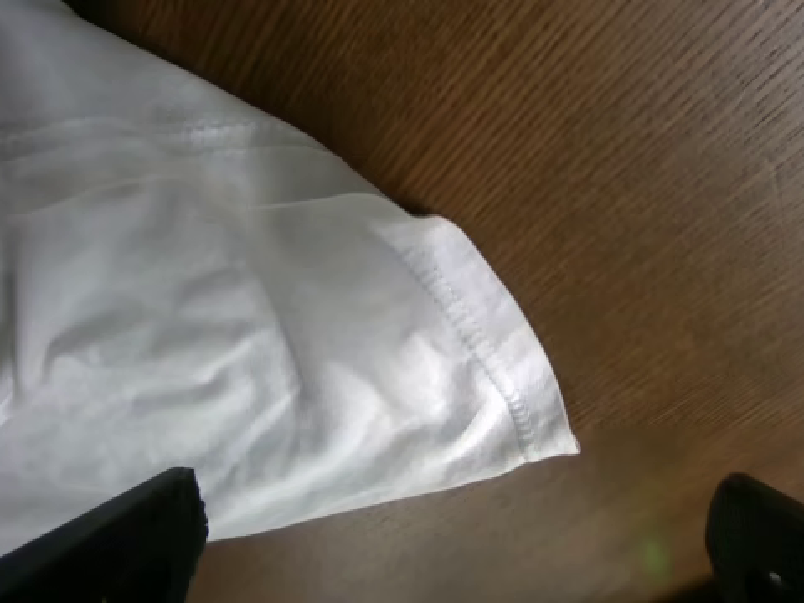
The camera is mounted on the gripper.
[request] Tell the distance of the fingers tips to the white cloth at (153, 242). (Unit: inches) Roughly is fine.
[reply] 5 in
